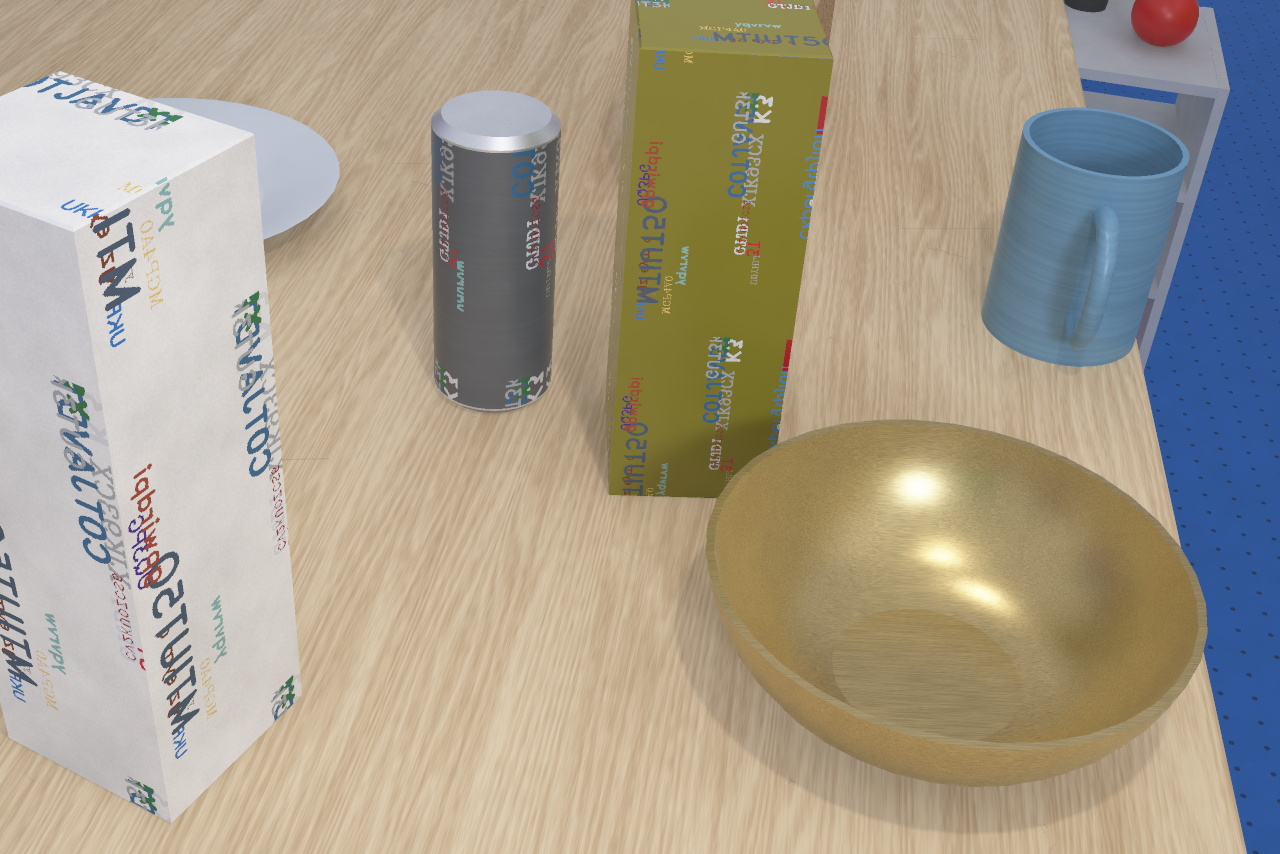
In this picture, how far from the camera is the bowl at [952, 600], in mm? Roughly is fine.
602

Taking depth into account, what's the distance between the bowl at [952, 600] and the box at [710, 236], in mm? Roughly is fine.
169

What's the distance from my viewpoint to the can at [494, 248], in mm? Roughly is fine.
639

